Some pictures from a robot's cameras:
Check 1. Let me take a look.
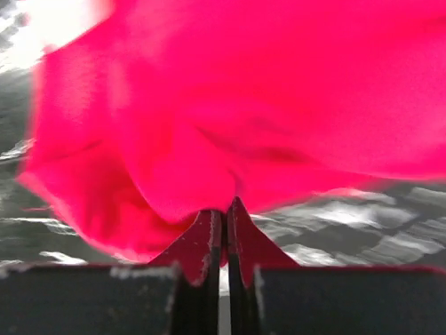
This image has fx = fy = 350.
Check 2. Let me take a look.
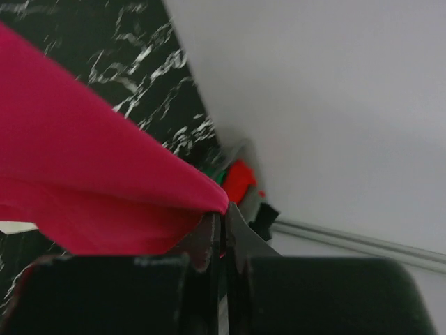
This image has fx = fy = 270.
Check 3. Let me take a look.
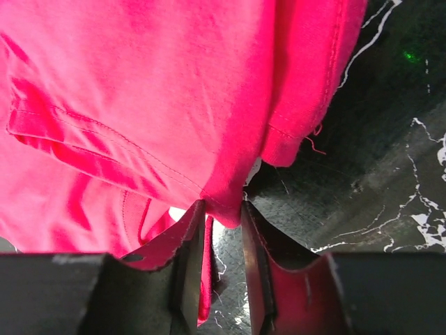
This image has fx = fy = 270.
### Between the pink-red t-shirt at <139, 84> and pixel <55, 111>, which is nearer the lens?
pink-red t-shirt at <139, 84>

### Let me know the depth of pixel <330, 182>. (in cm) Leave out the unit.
13.7

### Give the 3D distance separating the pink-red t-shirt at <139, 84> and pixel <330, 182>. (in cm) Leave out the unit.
10.3

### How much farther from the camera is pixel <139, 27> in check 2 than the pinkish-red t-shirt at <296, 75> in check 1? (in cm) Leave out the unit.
21.7

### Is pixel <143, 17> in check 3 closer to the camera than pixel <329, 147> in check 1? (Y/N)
Y

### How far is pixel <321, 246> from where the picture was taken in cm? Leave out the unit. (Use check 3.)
15.7

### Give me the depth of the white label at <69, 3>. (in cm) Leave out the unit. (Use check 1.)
14.6

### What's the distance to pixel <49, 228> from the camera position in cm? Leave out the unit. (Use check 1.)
20.5

